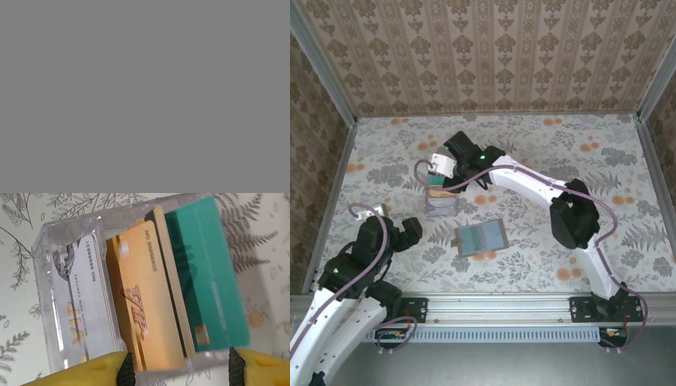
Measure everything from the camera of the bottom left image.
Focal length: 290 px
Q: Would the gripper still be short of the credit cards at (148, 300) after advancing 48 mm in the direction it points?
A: yes
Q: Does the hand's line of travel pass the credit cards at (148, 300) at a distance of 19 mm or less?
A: no
